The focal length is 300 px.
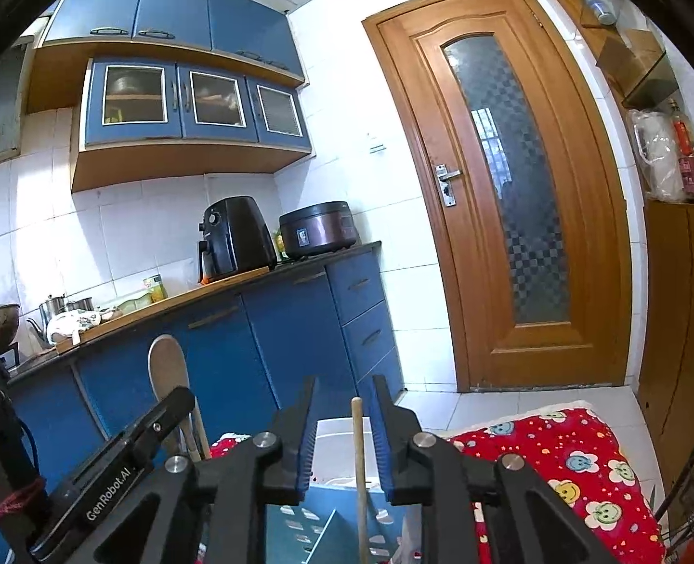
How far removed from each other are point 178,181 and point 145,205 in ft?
0.662

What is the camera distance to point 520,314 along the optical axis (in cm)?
110.2

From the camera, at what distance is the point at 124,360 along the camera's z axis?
0.456m

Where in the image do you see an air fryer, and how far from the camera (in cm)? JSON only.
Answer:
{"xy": [235, 238], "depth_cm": 93.8}

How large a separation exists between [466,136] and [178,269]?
1.293 m

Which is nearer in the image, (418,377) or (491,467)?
(491,467)

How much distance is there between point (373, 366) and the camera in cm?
125.0

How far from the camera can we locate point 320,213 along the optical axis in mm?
1162

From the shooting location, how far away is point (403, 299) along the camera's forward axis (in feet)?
4.530

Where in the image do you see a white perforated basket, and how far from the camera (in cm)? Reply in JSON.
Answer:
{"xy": [336, 452], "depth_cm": 28.4}

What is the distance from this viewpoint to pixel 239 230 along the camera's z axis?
0.955 m

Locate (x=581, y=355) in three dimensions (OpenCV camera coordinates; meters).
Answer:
(1.019, 0.289, 0.954)

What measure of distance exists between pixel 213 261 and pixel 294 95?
102.6cm

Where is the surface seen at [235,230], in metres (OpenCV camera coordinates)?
(-0.375, -0.180, 0.945)

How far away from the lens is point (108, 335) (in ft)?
1.382

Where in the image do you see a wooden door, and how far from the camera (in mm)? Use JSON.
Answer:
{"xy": [500, 192], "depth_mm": 1039}

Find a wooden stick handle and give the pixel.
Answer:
[359,462]

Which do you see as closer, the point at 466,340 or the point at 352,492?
the point at 352,492

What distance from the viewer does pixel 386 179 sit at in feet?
4.203

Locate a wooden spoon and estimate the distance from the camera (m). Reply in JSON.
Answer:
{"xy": [170, 368], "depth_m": 0.167}

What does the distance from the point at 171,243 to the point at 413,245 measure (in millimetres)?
1042

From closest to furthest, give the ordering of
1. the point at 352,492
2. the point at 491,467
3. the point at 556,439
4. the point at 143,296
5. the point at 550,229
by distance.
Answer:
the point at 491,467 < the point at 352,492 < the point at 556,439 < the point at 143,296 < the point at 550,229

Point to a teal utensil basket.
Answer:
(312, 534)
